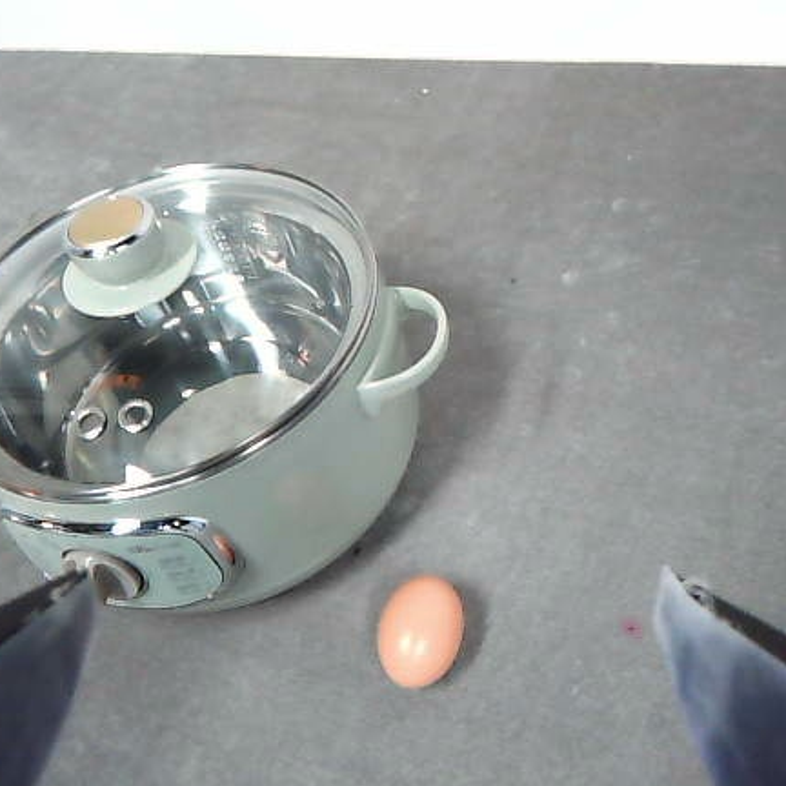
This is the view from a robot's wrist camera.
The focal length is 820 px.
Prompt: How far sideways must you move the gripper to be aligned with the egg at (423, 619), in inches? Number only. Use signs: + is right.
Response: +0.6

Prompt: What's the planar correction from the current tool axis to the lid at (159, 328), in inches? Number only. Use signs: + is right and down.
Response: (-5.7, +2.0)

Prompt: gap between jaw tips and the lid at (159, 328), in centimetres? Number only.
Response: 41.3

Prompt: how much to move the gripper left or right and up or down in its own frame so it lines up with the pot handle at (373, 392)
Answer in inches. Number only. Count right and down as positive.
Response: (-0.4, +2.1)

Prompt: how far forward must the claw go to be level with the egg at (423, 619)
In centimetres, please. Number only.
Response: 23.1

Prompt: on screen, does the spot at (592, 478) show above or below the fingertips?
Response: Above.

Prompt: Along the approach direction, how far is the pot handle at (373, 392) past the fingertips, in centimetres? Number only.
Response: 26.2

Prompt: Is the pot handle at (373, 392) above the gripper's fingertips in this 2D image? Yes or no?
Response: Yes.

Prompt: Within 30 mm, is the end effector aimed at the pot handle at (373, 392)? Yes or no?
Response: No.

